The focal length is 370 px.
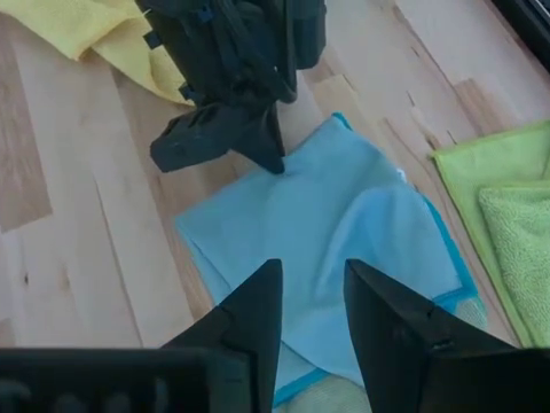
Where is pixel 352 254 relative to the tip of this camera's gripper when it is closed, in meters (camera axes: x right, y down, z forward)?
(0.051, 0.019, 0.189)

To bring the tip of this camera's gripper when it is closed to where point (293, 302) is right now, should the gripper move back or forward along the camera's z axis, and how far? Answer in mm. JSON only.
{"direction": "forward", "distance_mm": 182}

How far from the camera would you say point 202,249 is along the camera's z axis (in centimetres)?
31.5

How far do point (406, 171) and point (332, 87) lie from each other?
0.109m

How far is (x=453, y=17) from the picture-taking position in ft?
1.282

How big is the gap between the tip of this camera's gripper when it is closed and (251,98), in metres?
0.181

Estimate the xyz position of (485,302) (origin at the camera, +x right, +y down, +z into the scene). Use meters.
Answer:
(0.170, 0.078, 0.298)

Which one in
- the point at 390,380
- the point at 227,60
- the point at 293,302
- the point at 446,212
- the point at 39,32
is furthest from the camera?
the point at 39,32

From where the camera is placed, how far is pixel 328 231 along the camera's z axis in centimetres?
31.1

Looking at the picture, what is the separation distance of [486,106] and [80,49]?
397mm

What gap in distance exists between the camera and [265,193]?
32.9 centimetres

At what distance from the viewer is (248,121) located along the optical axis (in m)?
0.256

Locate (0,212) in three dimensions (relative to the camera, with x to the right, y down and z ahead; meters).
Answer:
(-0.245, 0.006, 0.330)

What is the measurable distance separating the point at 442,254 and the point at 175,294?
8.49 inches

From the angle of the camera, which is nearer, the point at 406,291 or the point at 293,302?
the point at 406,291

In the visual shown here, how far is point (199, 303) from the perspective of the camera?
0.990 ft

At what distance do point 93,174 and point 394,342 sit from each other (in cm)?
33.5

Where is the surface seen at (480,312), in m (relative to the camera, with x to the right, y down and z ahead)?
(0.153, 0.079, 0.274)

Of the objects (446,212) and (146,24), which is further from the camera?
(146,24)

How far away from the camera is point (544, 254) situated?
293 mm

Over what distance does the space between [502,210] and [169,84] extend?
0.322 meters

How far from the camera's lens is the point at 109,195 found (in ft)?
1.094

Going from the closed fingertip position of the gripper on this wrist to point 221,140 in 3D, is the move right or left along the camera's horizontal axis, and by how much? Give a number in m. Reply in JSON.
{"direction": "left", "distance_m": 0.043}

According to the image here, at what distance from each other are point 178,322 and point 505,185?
29.6 cm

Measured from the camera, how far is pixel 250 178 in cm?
33.4

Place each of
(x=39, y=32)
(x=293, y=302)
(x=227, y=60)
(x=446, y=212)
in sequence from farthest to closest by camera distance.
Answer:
(x=39, y=32) > (x=446, y=212) > (x=293, y=302) > (x=227, y=60)

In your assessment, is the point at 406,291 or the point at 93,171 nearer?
the point at 406,291
